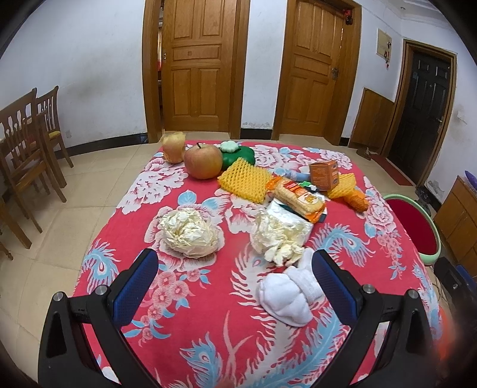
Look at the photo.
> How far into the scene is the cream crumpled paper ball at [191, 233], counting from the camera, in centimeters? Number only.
19.2
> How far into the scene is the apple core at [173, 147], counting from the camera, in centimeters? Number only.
34.8
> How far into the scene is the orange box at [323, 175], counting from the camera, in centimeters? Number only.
30.7
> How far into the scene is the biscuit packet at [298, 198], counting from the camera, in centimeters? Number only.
24.6
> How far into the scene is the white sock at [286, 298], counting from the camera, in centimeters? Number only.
15.1
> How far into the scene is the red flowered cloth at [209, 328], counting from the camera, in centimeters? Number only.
14.6
